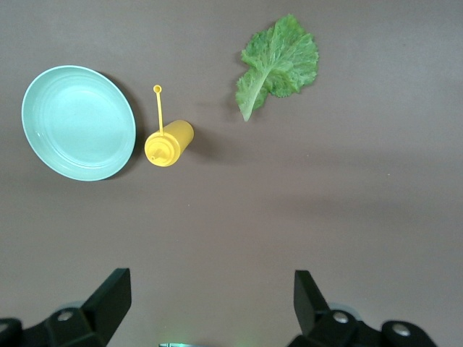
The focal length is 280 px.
**Question:** Could you tell me the width of the green lettuce leaf?
**Answer:** 14.1 centimetres.

**Question:** how far away is the yellow squeeze bottle from the camera in this shot
**Answer:** 36.1 centimetres.

**Question:** Say how far the mint-green plate at (78,123) is from the green lettuce leaf at (278,63).
**Answer:** 36.5 centimetres.

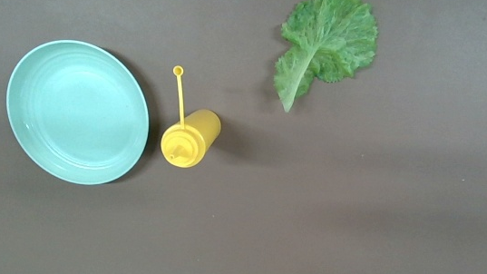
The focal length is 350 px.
**Question:** Could you tell me the width of the mint-green plate?
**Answer:** 20.1 centimetres.

**Question:** how far away is the yellow squeeze bottle from the camera in this shot
**Answer:** 36.3 centimetres.

**Question:** Say how far the yellow squeeze bottle at (190,138) is from the mint-green plate at (78,112).
**Answer:** 24.3 centimetres.

